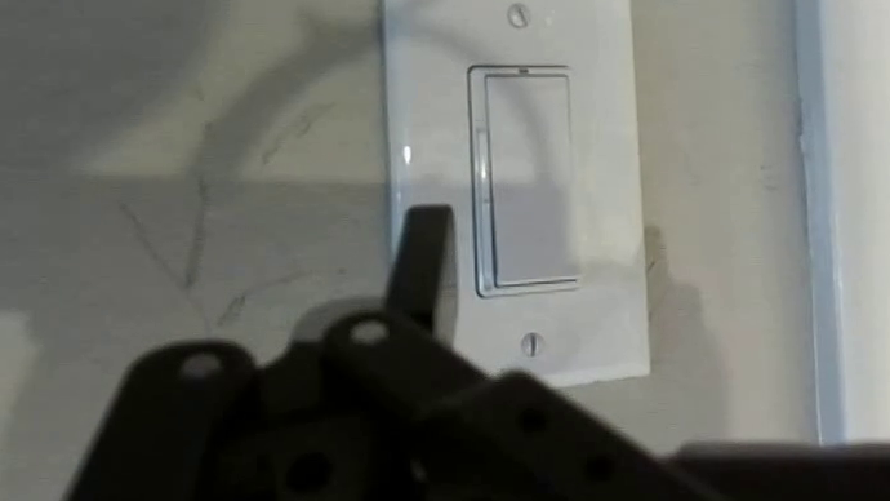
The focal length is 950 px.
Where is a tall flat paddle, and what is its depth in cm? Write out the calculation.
Position in the image: (529, 178)
Opposite edges: (518, 67), (527, 290)
Size in pixels = √((527 - 518)² + (290 - 67)²) = 223 px
Real size ≈ 6.5 cm
Distance from the camera = focal length × real size / size in pixels = 950 × 6.5 / 223 = 27.7 cm
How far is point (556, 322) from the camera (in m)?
0.279
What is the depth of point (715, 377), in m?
0.306
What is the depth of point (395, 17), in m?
0.268
